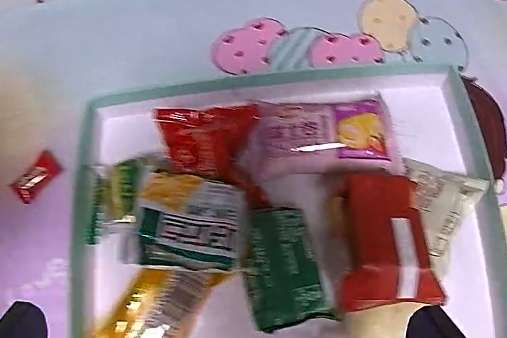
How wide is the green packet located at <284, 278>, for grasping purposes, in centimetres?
Looks like 4.4 centimetres.
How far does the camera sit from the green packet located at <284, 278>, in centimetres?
The green packet located at <284, 278> sits about 25.1 centimetres away.
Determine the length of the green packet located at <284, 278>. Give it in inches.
around 2.8 inches
